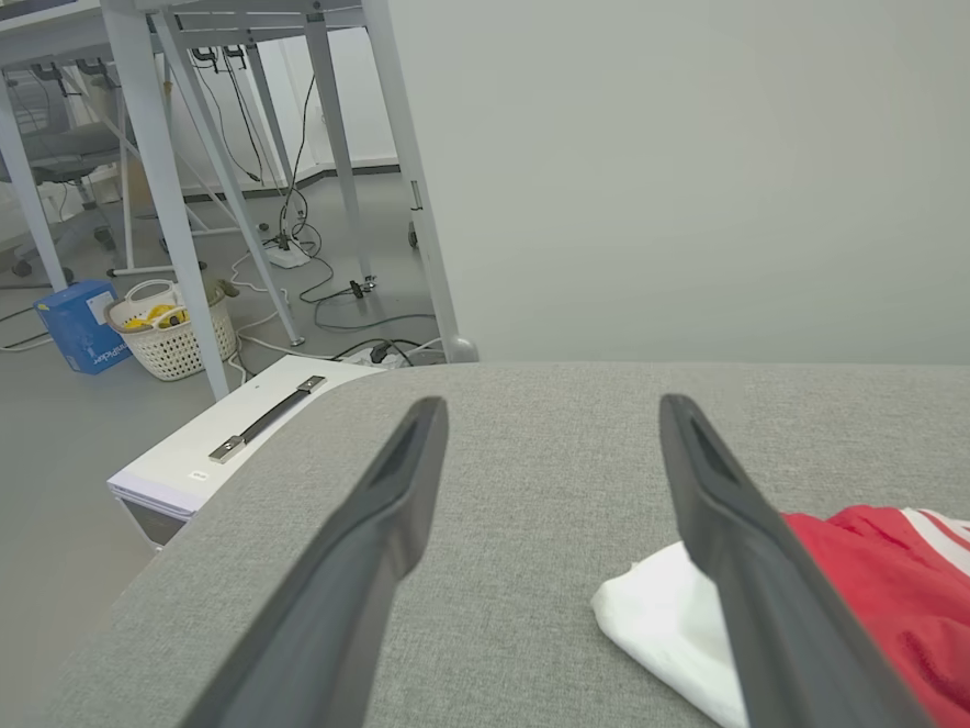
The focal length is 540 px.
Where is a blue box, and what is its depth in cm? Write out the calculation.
Position in the image: (90, 344)
Endpoints: (69, 288), (108, 366)
Size in pixels = √((108 − 69)² + (366 − 288)²) = 87 px
Actual size ≈ 20.4 cm
Depth = focal length × actual size ÷ size in pixels = 540 × 20.4 ÷ 87 = 126.6 cm
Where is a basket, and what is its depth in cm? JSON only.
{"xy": [164, 347], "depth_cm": 119.1}
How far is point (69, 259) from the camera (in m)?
2.102
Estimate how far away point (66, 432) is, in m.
1.134
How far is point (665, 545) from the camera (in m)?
0.260
